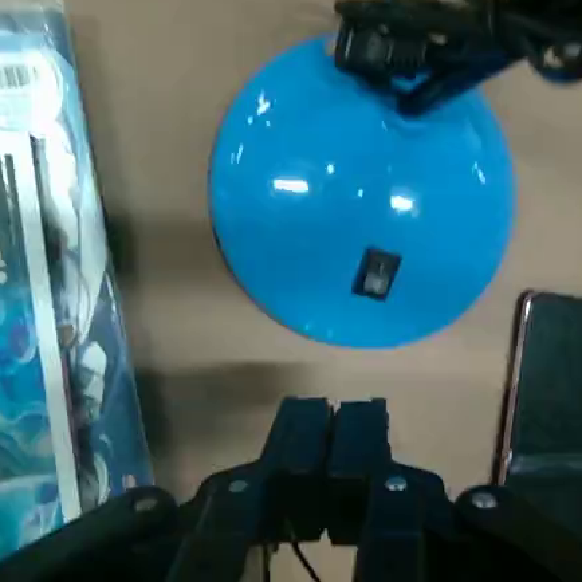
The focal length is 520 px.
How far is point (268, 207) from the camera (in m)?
0.21
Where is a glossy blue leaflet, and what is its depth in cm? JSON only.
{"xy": [0, 274], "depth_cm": 18.0}
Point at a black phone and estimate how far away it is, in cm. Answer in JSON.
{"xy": [570, 381], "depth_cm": 26.1}
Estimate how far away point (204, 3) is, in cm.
21.1
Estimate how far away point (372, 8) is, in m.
0.17
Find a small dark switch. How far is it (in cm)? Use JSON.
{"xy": [373, 271], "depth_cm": 19.9}
